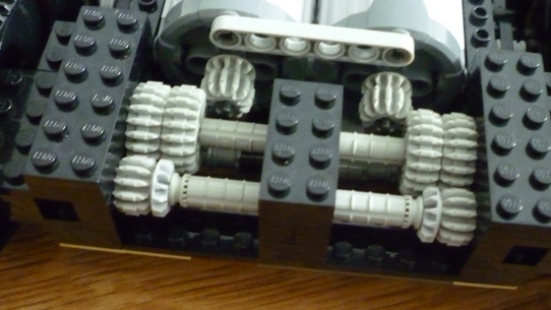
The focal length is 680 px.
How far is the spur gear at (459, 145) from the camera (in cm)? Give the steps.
Edge pixels: (460, 113), (458, 187)
Physical span ≈ 1.8 cm
Span in the image = sqrt((460 - 458)^2 + (187 - 113)^2) = 74 px
Depth = focal length * physical span / span in the image = 680 * 1.8 / 74 = 16.5 cm
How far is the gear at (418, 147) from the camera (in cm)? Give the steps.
Edge pixels: (425, 109), (416, 196)
Physical span ≈ 2.1 cm
Span in the image = sqrt((425 - 416)^2 + (196 - 109)^2) = 87 px
Depth = focal length * physical span / span in the image = 680 * 2.1 / 87 = 16.4 cm
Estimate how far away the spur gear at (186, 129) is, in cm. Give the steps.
Edge pixels: (189, 85), (179, 172)
Physical span ≈ 2.1 cm
Span in the image = sqrt((189 - 179)^2 + (172 - 85)^2) = 88 px
Depth = focal length * physical span / span in the image = 680 * 2.1 / 88 = 16.2 cm
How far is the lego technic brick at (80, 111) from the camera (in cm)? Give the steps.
Edge pixels: (101, 7), (66, 240)
Physical span ≈ 5.6 cm
Span in the image = sqrt((101 - 66)^2 + (240 - 7)^2) = 236 px
Depth = focal length * physical span / span in the image = 680 * 5.6 / 236 = 16.1 cm
